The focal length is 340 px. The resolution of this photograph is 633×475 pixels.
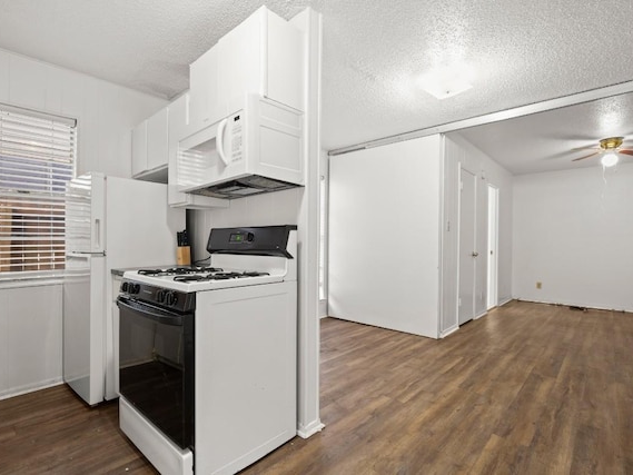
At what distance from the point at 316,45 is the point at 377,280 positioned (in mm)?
3093

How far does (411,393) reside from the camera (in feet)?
8.44

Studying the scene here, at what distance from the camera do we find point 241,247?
2.09m

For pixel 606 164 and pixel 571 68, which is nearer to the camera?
pixel 571 68

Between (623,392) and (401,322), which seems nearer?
(623,392)

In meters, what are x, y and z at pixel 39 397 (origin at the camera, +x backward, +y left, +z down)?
(-2.34, 1.98, 1.14)

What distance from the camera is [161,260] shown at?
2.57 m

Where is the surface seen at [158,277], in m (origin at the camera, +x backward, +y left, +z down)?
(-1.74, 0.83, 0.21)

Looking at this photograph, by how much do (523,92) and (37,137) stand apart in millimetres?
4057

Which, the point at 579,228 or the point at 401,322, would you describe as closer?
the point at 401,322

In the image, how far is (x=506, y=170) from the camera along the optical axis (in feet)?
20.8

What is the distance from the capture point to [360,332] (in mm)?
4212

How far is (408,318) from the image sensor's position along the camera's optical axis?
4.16 metres

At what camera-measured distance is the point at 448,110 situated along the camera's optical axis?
351 centimetres

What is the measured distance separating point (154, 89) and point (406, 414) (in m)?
3.30

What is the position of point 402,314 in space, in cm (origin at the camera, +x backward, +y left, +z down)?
(-422, -105, 95)

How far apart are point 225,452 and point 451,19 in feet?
8.82

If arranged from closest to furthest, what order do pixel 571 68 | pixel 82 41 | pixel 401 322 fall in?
pixel 82 41 < pixel 571 68 < pixel 401 322

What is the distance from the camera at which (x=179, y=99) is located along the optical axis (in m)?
2.32

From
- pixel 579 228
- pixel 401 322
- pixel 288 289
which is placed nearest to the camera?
pixel 288 289

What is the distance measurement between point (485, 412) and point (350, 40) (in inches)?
104

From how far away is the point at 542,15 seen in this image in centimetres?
205

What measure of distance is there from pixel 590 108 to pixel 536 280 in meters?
4.03
